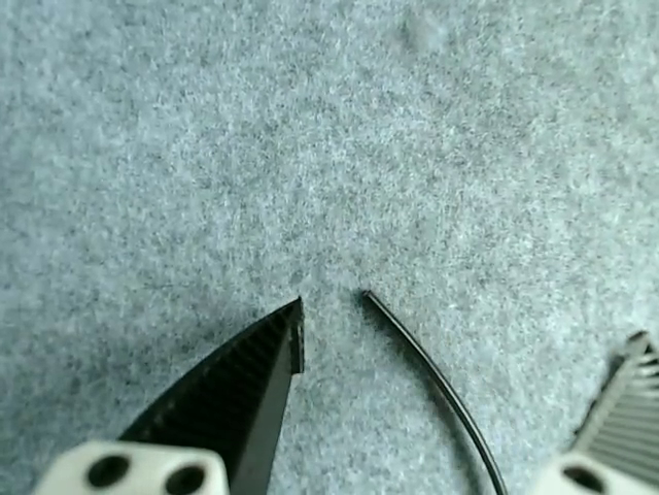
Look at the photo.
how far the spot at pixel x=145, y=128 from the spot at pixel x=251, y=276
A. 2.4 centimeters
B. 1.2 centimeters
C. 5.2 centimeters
C.
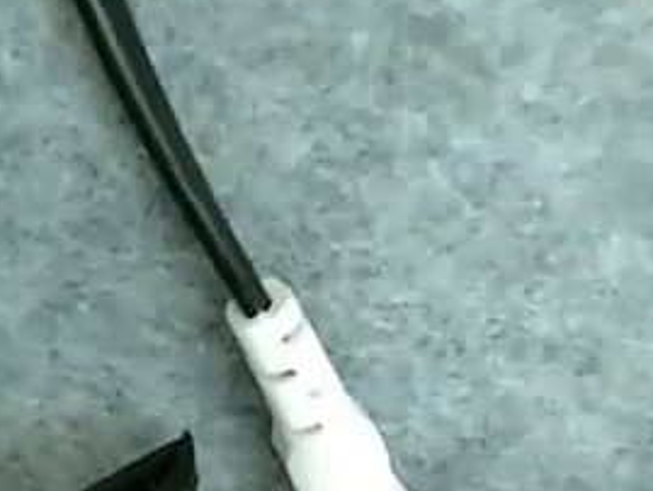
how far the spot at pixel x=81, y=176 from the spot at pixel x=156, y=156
1.1 centimeters.
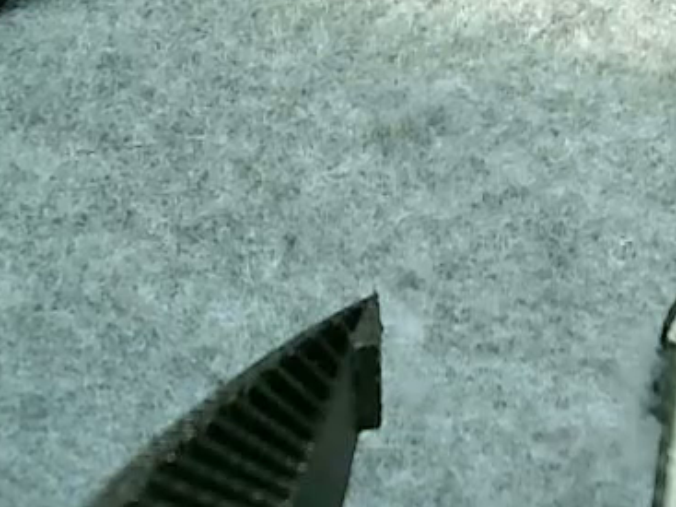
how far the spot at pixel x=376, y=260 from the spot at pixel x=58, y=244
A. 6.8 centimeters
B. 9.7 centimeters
A.
